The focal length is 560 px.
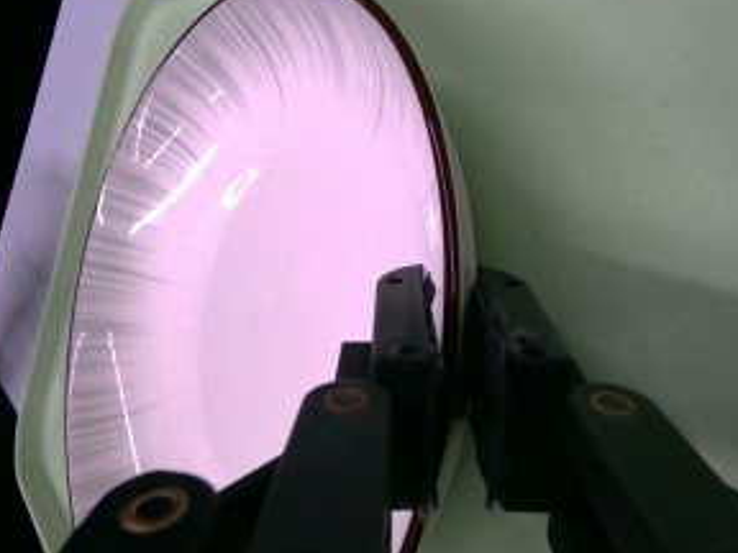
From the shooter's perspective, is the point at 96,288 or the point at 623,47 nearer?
the point at 623,47

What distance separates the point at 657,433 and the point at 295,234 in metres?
0.124

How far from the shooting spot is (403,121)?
118mm

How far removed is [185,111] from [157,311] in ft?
0.236

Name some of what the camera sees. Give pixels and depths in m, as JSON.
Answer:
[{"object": "plate", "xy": [257, 259], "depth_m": 0.181}, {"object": "tray", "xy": [682, 157], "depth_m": 0.093}]

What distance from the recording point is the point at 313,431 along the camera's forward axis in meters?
0.064

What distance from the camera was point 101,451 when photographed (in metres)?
0.195

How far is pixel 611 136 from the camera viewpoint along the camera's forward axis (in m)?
0.102

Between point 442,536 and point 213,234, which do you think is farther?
point 213,234

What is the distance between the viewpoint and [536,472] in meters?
0.072

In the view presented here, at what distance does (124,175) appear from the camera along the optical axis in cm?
20.2

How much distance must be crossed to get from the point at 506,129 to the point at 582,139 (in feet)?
0.062

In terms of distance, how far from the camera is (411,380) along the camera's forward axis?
0.073 meters

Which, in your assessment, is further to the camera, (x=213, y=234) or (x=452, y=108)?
(x=213, y=234)

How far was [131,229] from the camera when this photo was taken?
8.11 inches

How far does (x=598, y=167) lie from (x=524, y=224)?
1.8cm

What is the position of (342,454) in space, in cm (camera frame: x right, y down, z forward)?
(-0.3, 1.9, 6.0)

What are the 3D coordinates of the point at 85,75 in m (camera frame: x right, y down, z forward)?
(-0.184, -0.131, 0.368)
